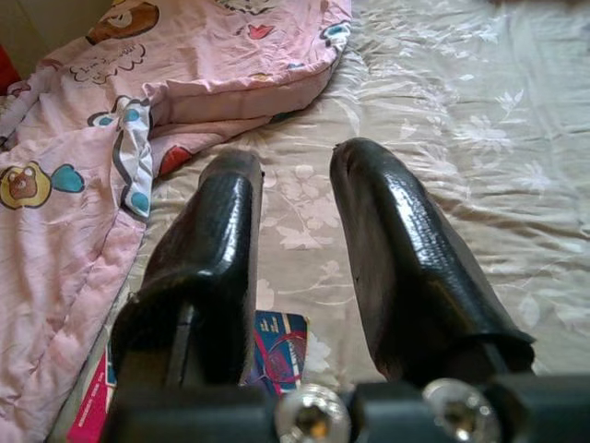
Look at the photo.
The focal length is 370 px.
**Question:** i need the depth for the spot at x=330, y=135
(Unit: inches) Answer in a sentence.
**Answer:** The spot at x=330, y=135 lies at roughly 23.3 in from the camera.

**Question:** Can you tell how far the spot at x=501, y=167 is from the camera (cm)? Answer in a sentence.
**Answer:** The distance from the camera to the spot at x=501, y=167 is 52.2 cm.

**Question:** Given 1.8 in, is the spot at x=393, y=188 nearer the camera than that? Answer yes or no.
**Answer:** No

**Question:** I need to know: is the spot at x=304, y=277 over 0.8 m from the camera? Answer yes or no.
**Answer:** No

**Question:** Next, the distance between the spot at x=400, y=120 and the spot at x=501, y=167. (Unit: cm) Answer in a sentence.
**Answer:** As the crow flies, the spot at x=400, y=120 to the spot at x=501, y=167 is 17.0 cm.

